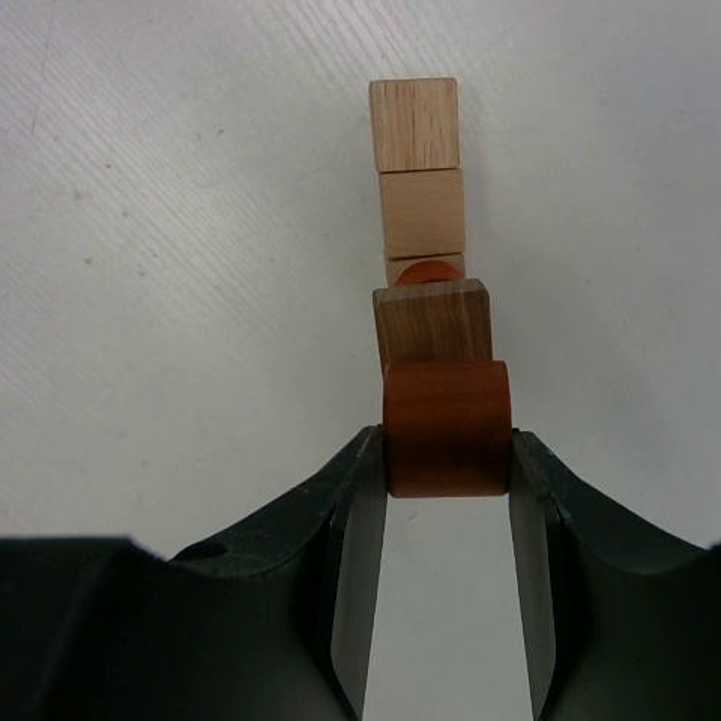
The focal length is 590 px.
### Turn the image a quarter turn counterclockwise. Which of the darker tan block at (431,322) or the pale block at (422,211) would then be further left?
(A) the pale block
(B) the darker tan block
(A)

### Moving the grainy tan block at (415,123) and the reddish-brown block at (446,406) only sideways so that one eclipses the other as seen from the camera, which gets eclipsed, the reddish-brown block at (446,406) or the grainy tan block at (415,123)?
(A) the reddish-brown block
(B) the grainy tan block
(B)

